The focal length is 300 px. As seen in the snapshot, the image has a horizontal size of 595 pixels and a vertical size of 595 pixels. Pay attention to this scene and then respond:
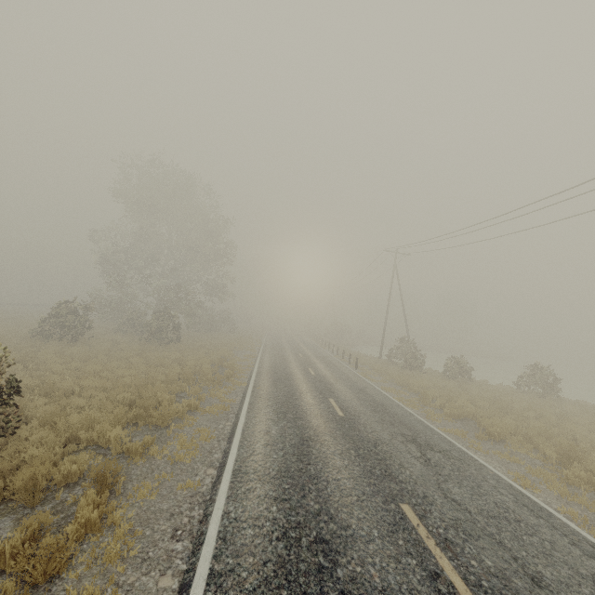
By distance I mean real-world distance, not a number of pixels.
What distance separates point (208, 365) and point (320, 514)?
41.3ft

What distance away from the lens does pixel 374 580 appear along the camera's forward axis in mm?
4156

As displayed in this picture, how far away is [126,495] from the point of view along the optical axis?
573 cm

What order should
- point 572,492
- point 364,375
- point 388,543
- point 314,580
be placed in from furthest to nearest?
1. point 364,375
2. point 572,492
3. point 388,543
4. point 314,580

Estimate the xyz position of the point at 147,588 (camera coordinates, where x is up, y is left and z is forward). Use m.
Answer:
(-3.86, 1.99, 3.94)

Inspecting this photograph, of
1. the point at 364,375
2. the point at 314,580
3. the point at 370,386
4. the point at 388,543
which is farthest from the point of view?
the point at 364,375

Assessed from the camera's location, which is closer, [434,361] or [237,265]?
[434,361]

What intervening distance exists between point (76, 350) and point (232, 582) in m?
17.6

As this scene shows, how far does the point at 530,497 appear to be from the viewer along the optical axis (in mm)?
7086

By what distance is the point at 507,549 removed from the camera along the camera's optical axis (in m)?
5.08

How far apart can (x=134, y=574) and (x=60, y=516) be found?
6.40 ft

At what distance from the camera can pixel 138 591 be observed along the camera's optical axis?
3.89 m

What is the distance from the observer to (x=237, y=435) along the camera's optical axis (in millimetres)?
8656

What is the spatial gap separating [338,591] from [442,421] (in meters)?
10.8

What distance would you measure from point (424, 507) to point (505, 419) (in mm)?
10007

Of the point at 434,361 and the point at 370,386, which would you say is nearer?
the point at 370,386

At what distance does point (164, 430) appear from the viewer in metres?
8.76

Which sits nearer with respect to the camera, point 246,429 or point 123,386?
point 246,429

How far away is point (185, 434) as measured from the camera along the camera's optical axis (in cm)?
866

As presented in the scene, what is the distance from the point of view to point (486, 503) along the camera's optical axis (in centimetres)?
648

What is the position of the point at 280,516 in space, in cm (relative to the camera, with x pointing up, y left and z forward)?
(-392, 31, 532)
